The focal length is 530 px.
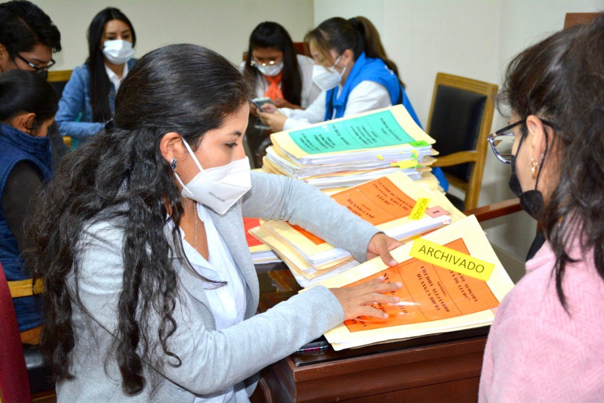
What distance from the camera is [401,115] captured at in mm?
1671

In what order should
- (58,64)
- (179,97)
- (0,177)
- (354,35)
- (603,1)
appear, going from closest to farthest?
(179,97)
(0,177)
(603,1)
(354,35)
(58,64)

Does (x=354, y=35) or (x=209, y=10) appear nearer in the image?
(x=354, y=35)

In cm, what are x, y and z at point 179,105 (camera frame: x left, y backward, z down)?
(21, -92, -17)

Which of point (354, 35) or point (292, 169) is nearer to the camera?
point (292, 169)

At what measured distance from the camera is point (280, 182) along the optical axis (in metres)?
1.34

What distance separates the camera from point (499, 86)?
8.14 feet

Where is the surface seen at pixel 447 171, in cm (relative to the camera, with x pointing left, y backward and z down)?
(-65, -237, -14)

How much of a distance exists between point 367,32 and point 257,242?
141 cm

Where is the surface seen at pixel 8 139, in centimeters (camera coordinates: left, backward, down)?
(86, -157, -18)

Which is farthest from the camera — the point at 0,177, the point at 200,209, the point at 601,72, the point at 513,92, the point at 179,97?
the point at 0,177

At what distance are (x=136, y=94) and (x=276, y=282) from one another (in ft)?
2.25

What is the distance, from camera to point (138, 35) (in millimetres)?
4496

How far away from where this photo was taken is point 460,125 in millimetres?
2297

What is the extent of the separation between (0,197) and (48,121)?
415mm

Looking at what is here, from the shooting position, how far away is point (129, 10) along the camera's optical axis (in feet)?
14.5

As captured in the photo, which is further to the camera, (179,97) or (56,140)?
(56,140)

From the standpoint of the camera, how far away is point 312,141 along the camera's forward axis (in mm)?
1574

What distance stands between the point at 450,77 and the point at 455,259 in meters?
1.59

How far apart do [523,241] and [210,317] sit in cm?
187

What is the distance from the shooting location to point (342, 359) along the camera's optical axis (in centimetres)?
88

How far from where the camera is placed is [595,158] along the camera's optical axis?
587 mm

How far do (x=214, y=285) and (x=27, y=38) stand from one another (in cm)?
173
